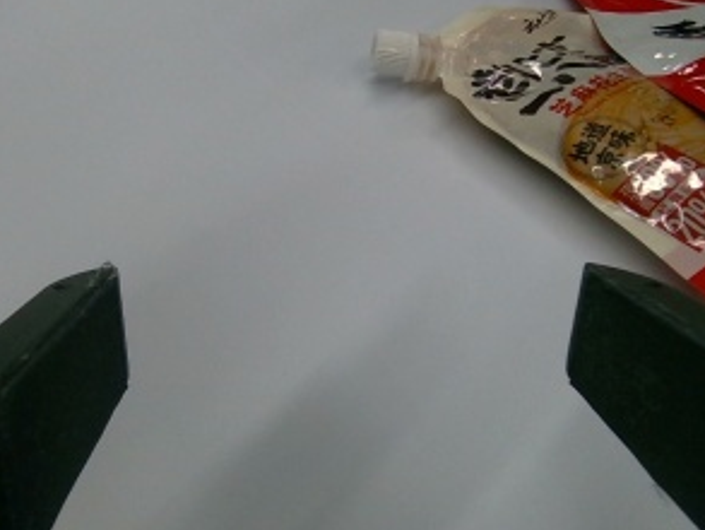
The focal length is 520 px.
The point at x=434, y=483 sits 0.137 m from the camera.
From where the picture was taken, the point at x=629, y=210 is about 0.173 m away.
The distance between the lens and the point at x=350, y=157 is 0.203 m.
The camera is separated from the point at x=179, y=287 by 0.170 m.
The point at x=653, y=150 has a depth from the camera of 0.177 m.
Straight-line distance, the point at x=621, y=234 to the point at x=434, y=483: 0.103 m.
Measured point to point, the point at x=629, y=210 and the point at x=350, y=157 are 0.095 m apart.
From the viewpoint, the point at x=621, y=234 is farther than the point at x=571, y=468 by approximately 0.041 m.
